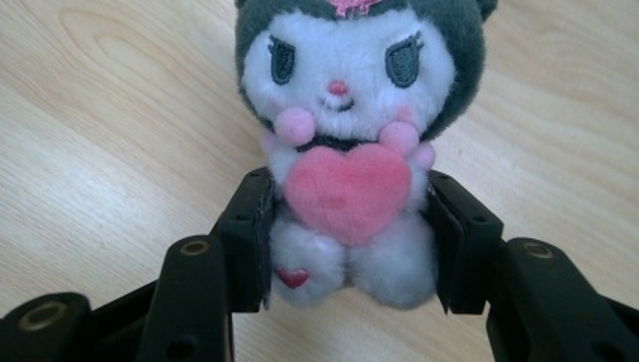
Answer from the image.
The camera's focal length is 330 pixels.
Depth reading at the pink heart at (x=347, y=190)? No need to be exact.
7 cm
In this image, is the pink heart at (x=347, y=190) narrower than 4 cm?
Yes
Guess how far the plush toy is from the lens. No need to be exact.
7 cm
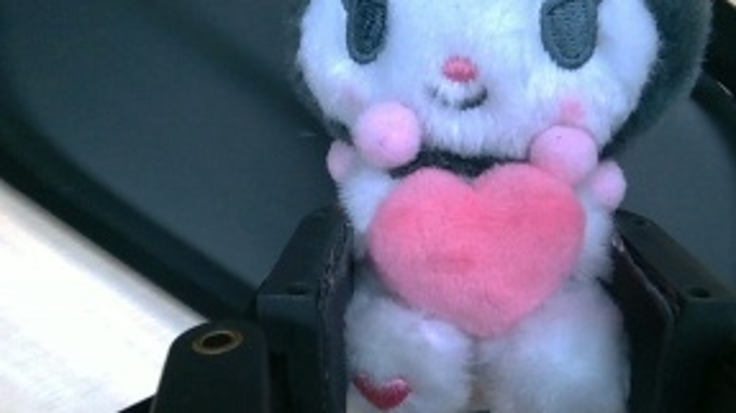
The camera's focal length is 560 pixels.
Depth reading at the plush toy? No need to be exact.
7 cm
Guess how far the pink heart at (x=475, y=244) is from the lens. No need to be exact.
7 cm
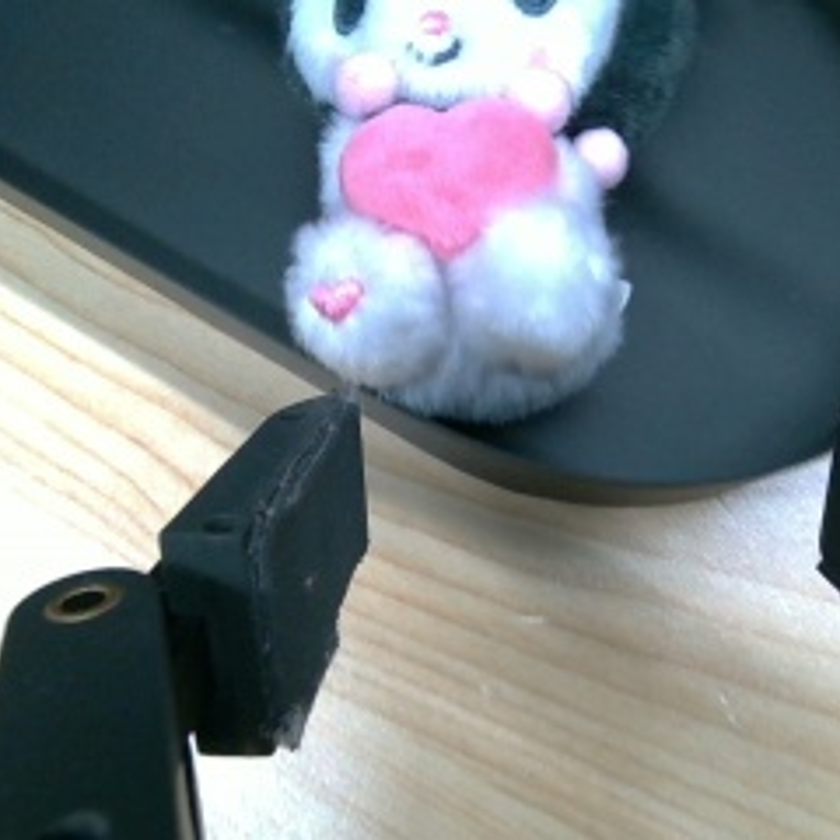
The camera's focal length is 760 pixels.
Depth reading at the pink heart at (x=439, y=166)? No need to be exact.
11 cm
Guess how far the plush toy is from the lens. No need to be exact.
11 cm
